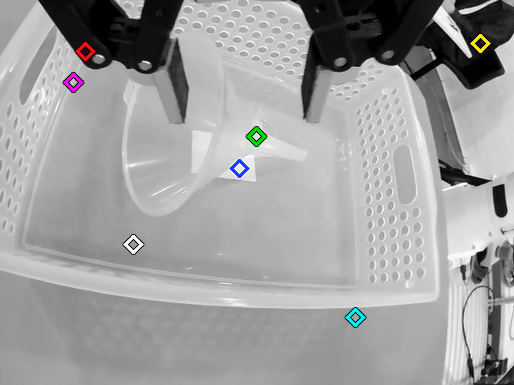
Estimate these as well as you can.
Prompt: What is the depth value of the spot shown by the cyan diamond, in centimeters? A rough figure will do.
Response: roughly 24 cm

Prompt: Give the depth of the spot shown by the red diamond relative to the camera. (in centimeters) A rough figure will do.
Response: roughly 9 cm

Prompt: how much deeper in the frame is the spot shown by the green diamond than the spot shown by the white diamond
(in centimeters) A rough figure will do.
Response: roughly 7 cm

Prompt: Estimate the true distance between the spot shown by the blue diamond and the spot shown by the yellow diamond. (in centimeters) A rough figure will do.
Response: roughly 194 cm

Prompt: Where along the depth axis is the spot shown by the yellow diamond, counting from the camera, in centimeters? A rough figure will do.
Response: roughly 132 cm

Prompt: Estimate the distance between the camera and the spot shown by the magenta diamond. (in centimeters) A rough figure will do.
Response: roughly 19 cm

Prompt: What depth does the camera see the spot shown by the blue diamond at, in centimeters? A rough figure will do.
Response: roughly 23 cm

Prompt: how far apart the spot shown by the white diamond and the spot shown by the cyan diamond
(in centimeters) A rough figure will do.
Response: roughly 19 cm

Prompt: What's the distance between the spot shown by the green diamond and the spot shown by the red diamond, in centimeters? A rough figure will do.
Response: roughly 17 cm

